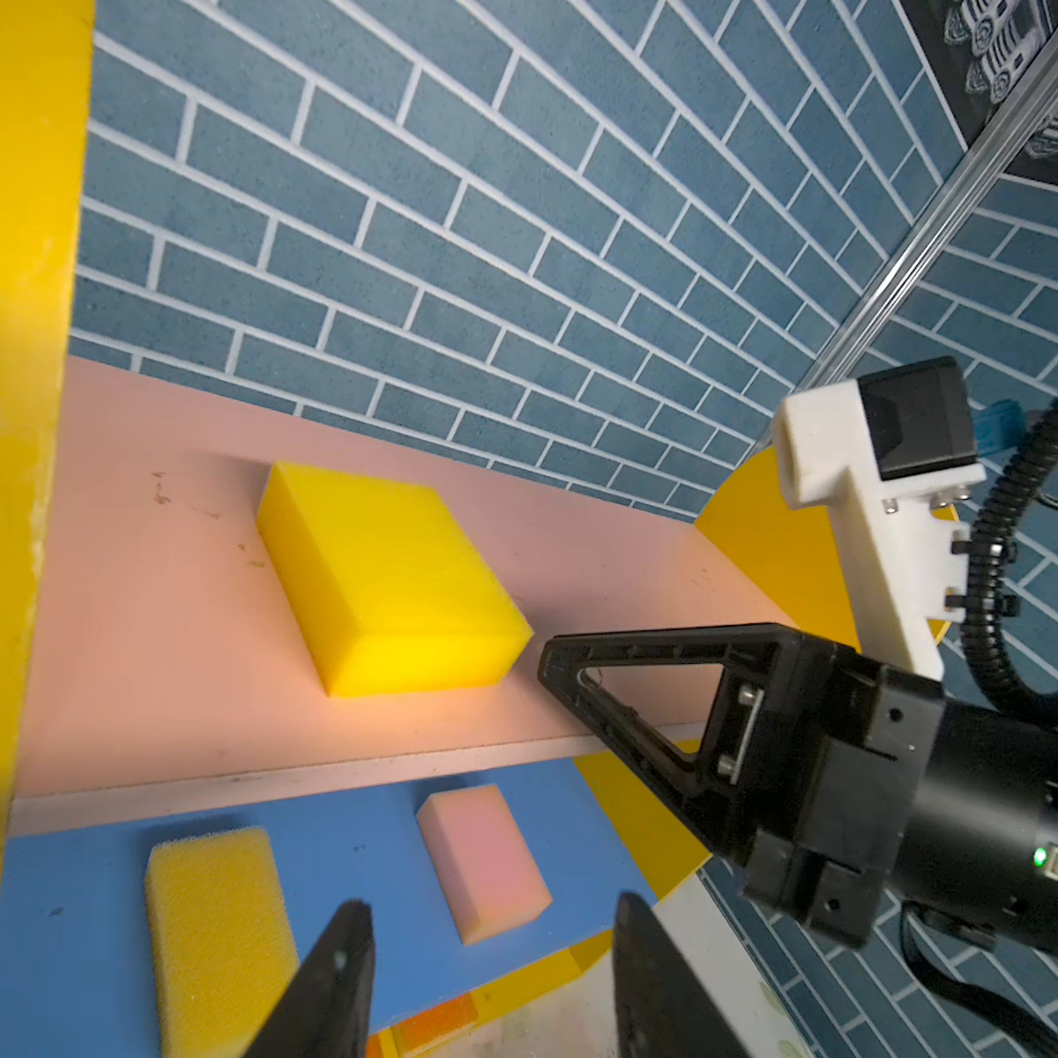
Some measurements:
To make 'the yellow sponge at (406, 611) is ___ the camera than the pink sponge at (476, 846)' true, which would you put in the blank, closer to or farther from?
closer to
Suppose the left side of the image were blacked out. Would the part of the blue board at (70, 989) be hidden?
yes
With focus locked on the pink sponge at (476, 846), does the yellow sponge at (406, 611) sit in front of the focus or behind the focus?
in front of the focus
